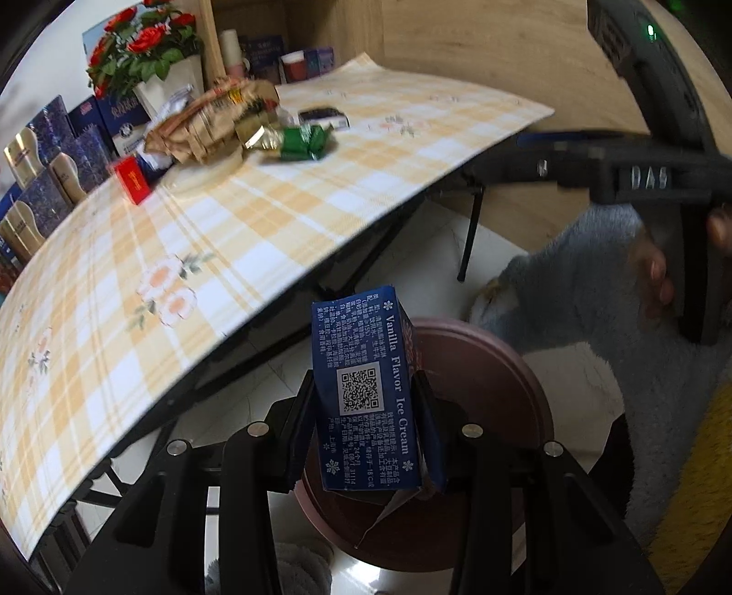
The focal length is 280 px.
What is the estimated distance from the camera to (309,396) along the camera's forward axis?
100 mm

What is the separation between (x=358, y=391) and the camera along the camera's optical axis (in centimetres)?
10.5

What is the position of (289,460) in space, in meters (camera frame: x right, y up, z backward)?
(-0.021, -0.043, -0.067)

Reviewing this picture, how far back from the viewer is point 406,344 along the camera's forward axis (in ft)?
0.372

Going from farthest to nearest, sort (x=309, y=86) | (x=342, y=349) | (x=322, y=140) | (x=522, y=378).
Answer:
(x=309, y=86) > (x=522, y=378) > (x=322, y=140) > (x=342, y=349)

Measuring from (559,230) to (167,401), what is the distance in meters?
0.923

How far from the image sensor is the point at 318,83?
49.7cm

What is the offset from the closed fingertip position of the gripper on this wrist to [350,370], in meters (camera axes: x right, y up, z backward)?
(-0.005, 0.009, 0.021)

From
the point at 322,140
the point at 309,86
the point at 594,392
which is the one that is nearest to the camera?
the point at 322,140

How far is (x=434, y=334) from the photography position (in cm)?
29.9

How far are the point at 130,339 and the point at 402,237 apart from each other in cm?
83.4

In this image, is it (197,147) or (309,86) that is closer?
(197,147)

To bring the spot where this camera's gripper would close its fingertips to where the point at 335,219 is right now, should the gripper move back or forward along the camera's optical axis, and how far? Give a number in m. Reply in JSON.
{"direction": "forward", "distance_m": 0.037}

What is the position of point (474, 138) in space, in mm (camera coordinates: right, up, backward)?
(118, 177, -246)

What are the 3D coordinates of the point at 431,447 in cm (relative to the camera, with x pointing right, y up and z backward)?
(2.1, -4.5, -7.8)

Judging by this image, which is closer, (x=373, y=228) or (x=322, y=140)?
(x=373, y=228)

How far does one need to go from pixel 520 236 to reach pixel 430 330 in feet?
2.328

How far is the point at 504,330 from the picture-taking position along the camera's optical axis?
0.463 meters

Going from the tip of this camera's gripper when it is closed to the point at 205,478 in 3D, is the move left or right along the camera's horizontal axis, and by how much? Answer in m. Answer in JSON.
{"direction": "left", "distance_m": 0.046}

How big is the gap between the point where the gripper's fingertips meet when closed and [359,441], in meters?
0.038

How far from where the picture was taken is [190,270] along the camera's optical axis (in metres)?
0.152

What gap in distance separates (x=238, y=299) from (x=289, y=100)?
1.531 feet

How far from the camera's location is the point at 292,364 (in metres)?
0.654

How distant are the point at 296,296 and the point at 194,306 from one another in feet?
0.193

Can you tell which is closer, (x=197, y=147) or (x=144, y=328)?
(x=144, y=328)

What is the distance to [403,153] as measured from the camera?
0.222 meters

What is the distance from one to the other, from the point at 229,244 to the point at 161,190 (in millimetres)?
181
